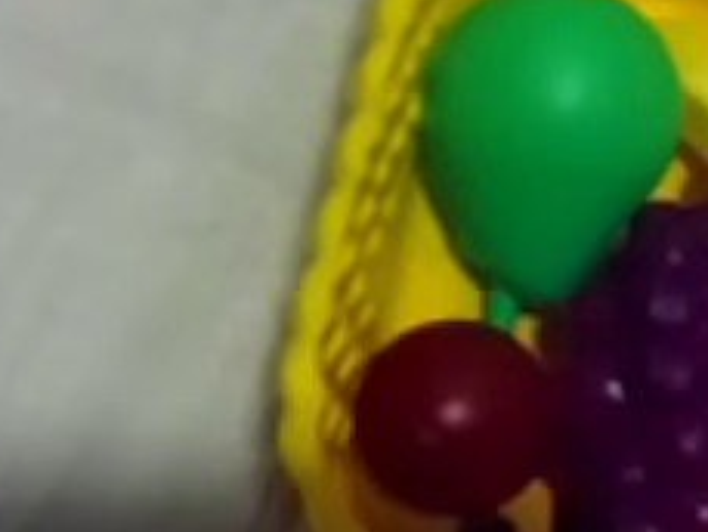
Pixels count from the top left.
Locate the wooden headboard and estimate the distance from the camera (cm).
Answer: I don't see a wooden headboard.
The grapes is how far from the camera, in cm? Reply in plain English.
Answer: 26.2 cm, roughly.
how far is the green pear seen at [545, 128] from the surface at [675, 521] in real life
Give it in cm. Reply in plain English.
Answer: Estimated: 9.5 cm.
